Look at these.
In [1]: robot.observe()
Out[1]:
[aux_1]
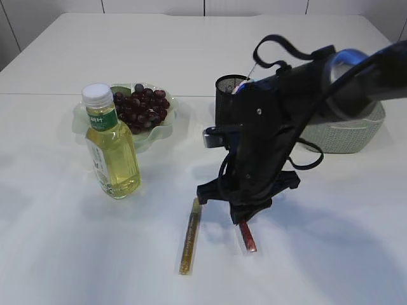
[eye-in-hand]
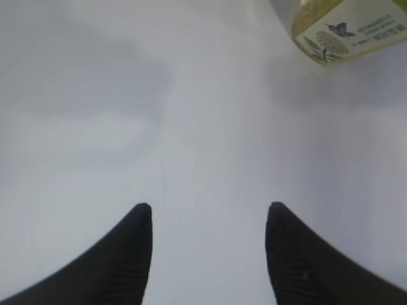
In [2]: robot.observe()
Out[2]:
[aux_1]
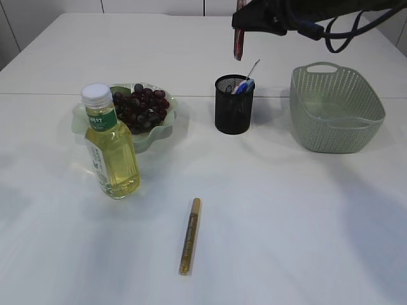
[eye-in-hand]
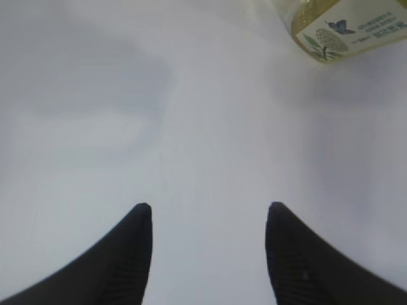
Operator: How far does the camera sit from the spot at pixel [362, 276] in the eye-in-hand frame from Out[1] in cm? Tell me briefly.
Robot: Roughly 7.2 cm from the viewpoint.
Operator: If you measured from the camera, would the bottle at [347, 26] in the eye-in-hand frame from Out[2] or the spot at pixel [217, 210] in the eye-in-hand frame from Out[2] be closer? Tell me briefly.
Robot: The bottle at [347, 26] in the eye-in-hand frame from Out[2], by the look of it.
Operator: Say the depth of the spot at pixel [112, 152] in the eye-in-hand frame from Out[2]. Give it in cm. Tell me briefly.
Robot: It's roughly 27.8 cm from the lens.
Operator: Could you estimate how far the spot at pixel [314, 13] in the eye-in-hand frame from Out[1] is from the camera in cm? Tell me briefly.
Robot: It's about 23.8 cm away.
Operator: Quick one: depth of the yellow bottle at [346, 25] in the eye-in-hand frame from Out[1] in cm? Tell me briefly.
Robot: Roughly 20.9 cm.
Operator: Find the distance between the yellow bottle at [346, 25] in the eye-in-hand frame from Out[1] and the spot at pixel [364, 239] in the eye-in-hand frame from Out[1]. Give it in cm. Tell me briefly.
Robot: Close to 20.3 cm.
